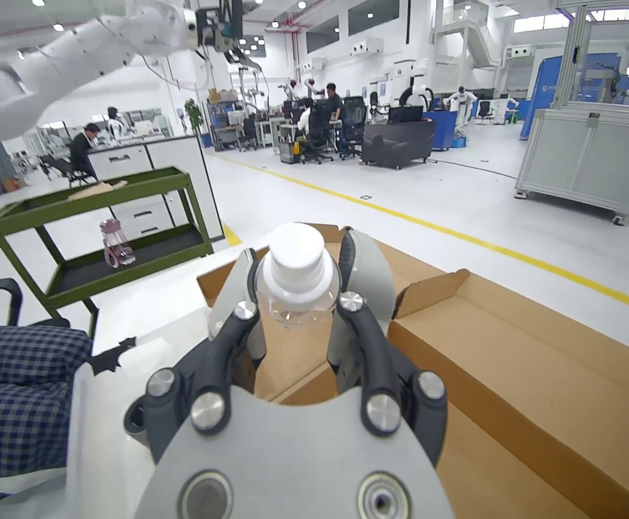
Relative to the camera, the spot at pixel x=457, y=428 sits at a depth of 280 millimeters.
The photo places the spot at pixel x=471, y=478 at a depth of 237 millimeters.
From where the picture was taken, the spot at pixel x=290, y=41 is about 6465 millimeters away.
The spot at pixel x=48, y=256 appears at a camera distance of 2094 millimeters.
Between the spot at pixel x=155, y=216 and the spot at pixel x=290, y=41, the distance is 7412 millimeters.
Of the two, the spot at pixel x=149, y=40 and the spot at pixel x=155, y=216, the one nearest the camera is the spot at pixel x=149, y=40.
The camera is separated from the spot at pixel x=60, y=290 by 905 millimeters.
